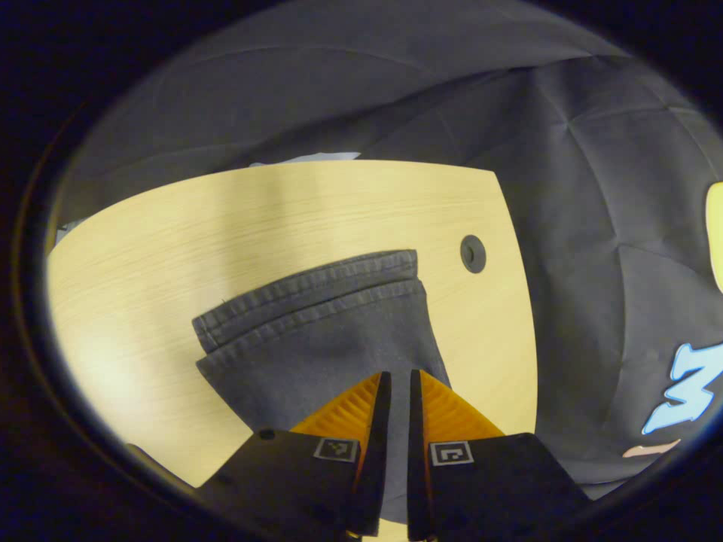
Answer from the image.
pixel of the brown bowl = No brown bowl in this image.
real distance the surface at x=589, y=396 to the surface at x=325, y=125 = 1.455m.
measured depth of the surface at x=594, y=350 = 0.387m.
